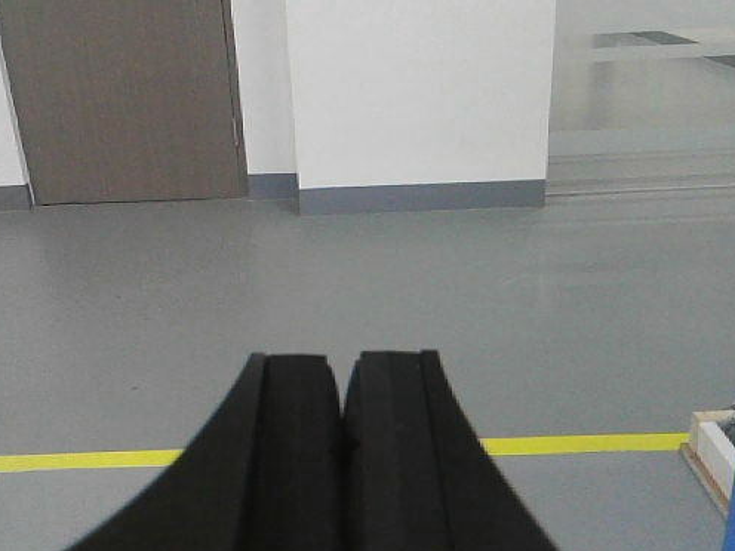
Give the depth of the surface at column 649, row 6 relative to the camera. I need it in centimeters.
268.9
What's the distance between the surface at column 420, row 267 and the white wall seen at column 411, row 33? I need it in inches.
34.4
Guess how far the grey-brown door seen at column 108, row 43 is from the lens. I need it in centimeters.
281.5
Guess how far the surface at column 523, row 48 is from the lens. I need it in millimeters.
2630
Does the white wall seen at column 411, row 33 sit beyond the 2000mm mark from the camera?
Yep.
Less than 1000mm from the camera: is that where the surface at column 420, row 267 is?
Nope.
